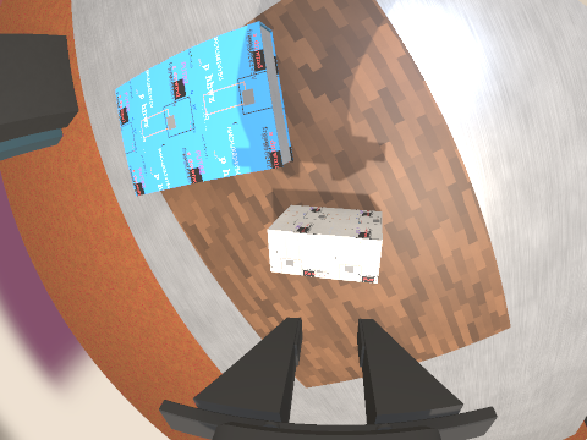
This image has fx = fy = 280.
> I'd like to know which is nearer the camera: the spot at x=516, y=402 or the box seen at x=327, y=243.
box seen at x=327, y=243
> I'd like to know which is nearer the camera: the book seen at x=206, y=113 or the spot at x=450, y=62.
spot at x=450, y=62
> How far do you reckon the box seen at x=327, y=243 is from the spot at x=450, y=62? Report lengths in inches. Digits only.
8.1
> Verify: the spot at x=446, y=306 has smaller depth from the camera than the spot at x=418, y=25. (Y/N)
N.
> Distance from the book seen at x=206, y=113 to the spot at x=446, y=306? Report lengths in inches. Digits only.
13.6
